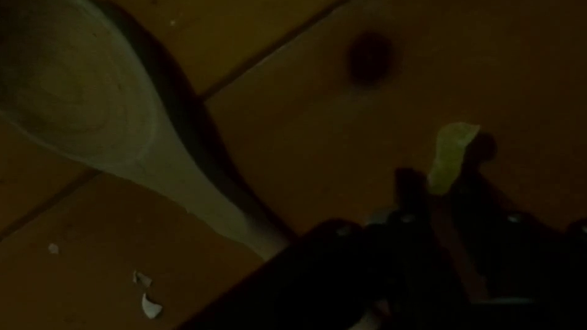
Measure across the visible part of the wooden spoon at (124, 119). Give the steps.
Real span ≈ 5.0 cm
Opposite edges: (99, 170), (162, 47)
Span in the image = √((162 - 99)² + (170 - 47)²) = 138 px
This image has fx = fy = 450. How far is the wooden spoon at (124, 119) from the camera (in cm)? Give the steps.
Distance from the camera = focal length · real span / span in the image = 450 · 5.0 / 138 = 16.3 cm
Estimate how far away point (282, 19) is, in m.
0.15
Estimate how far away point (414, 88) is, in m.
0.16
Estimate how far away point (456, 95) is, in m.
0.16
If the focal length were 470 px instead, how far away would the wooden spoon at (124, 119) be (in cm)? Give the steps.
Distance from the camera = focal length · real span / span in the image = 470 · 5.0 / 138 = 17.0 cm
